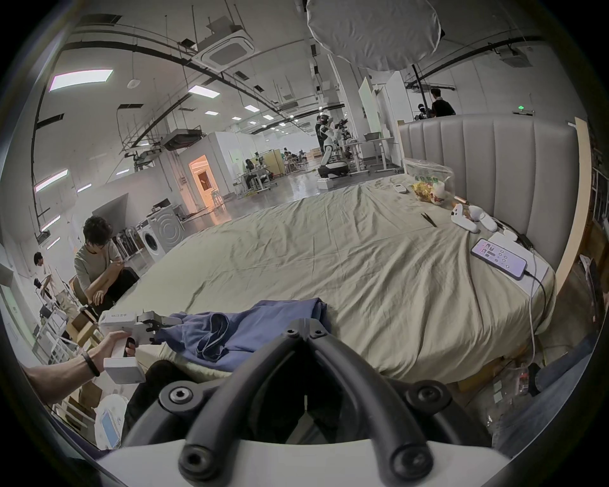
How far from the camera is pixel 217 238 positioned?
1035 millimetres

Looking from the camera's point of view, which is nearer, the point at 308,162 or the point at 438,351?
the point at 438,351

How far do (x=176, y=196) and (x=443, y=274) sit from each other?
28.599 feet

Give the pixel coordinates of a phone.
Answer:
(500, 262)

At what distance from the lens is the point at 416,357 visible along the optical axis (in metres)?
0.215

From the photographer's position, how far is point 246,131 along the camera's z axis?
261.48 inches

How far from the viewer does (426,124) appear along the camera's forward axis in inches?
24.57

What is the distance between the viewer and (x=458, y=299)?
0.865 feet

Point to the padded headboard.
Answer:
(488, 155)

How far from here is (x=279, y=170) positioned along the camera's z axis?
22.531 feet

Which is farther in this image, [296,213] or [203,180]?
[203,180]

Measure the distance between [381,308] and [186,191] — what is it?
863.7 centimetres

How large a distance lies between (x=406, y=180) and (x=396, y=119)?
268.1 centimetres

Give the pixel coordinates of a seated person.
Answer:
[96, 262]

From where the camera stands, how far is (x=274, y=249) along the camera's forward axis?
680 millimetres

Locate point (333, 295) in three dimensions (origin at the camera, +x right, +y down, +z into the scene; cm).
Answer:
(6.7, 11.9, 39.7)

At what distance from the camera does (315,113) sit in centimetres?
609.4

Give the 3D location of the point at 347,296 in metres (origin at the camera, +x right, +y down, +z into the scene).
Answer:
(0.094, 0.118, 0.382)

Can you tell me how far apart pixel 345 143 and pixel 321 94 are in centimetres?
411.5

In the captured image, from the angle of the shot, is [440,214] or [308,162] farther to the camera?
[308,162]
